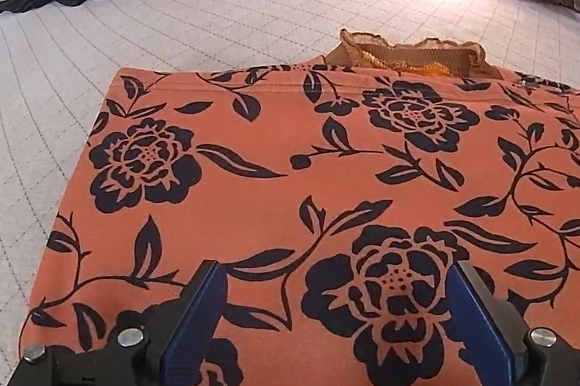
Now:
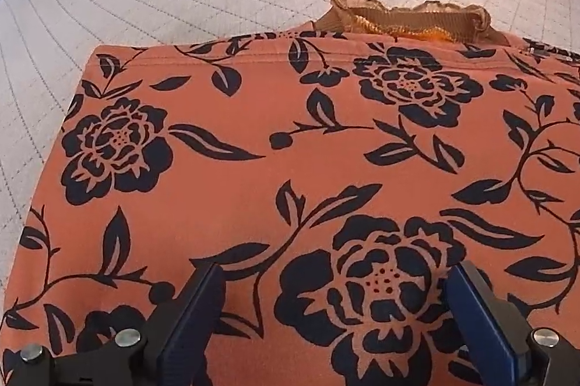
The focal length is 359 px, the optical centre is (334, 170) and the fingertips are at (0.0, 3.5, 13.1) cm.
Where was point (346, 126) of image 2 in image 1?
[359, 150]
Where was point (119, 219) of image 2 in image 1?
[150, 227]
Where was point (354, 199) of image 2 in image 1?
[368, 212]
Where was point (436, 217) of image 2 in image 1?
[441, 227]
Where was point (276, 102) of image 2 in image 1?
[294, 127]
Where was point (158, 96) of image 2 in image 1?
[183, 118]
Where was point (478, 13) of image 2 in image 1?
[474, 49]
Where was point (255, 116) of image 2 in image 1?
[276, 140]
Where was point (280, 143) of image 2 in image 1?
[299, 164]
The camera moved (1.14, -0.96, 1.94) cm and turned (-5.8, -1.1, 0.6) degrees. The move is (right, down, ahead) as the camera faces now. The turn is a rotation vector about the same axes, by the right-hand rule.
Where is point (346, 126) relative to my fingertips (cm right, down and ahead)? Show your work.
In image 1: (359, 150)
Lens distortion: small
Without the rotation = (359, 150) rotated by (5.8, 1.1, -0.6) degrees = (366, 113)
Parallax in x = 366 − 346 = 20 px
Pixels from centre = 366 − 334 = 32 px
Depth = (focal length × move right − pixels from centre × move ahead) ÷ parallax = (359 × 1.14 − 32 × 1.94) ÷ 20 = (409.26 − 62.08) ÷ 20 = 347.18 ÷ 20 = 17.4 cm
Right of the camera = (x − centre x) × depth ÷ focal length = (346 − 334) × 17.4 ÷ 359 = 0.6 cm
Down from the camera = (y − centre y) × depth ÷ focal length = (126 − 170) × 17.4 ÷ 359 = -2.1 cm
Offset = (right, down, depth) − fingertips = (0.6, -2.1, 17.4) − (0.0, 3.5, 13.1) = (0.6, -5.6, 4.3) cm
Between the fingers? no
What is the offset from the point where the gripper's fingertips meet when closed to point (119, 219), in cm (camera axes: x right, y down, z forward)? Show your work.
In image 1: (150, 227)
Lens distortion: too large to triangulate
Estimated depth ≈ 13.7 cm
Right of the camera ≈ -9.5 cm
Down from the camera ≈ 2.2 cm
Offset = (right, down, depth) − fingertips = (-9.5, 2.2, 13.7) − (0.0, 3.5, 13.1) = (-9.5, -1.3, 0.6) cm
Between the fingers? no
